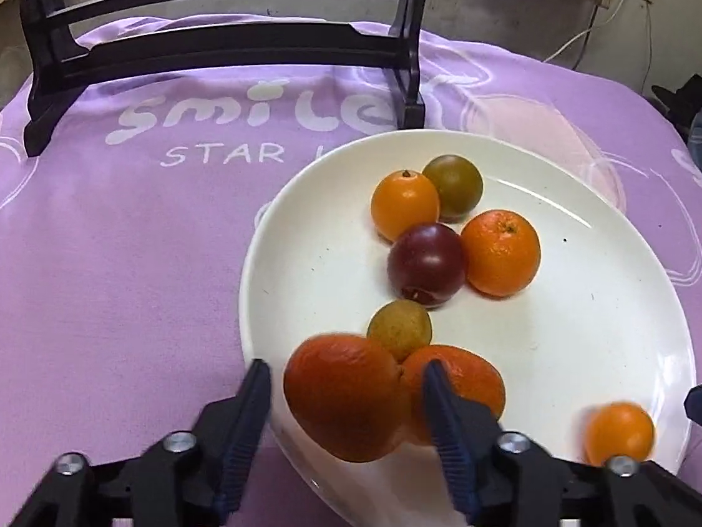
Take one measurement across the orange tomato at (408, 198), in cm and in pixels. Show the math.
Real size ~ 3.6 cm
Edge pixels: (372, 216), (435, 187)
Size in the image = sqrt((435 - 372)**2 + (216 - 187)**2) = 69 px
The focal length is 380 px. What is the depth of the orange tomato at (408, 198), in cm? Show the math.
Distance = focal length * real size / size in the image = 380 * 3.6 / 69 = 19.8 cm
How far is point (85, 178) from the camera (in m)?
0.225
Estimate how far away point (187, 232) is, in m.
0.206
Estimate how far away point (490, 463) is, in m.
0.073
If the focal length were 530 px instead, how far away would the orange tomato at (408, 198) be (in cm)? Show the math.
Distance = focal length * real size / size in the image = 530 * 3.6 / 69 = 27.7 cm
